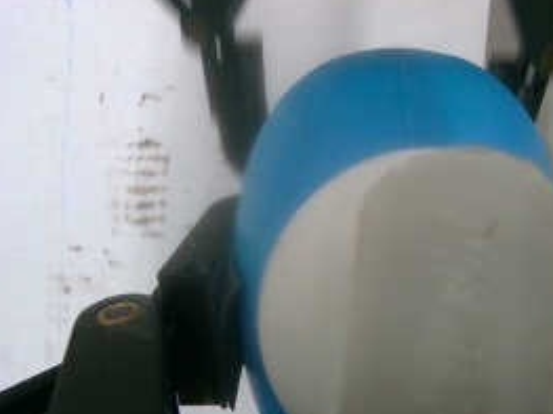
- Let me check the distance from the point at (146, 364) to the point at (490, 228). (in centimeters)
= 5.0
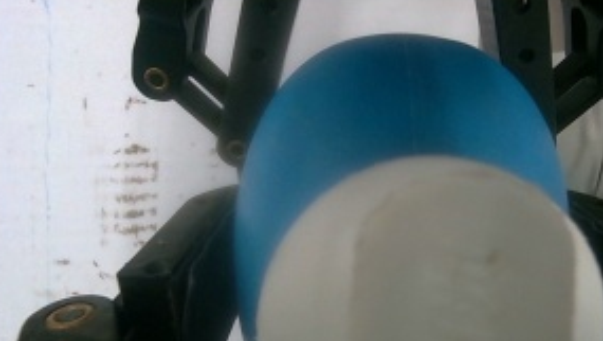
- Let me check the distance from the point at (206, 240) to the point at (24, 293). (in centimeters)
= 32.4
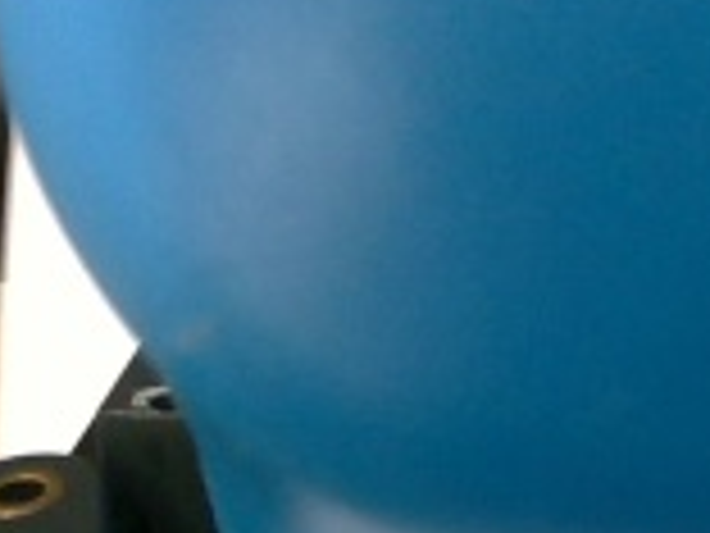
- Let me check the distance from the point at (630, 225) to the point at (680, 353). (in centimeters)
= 0.7
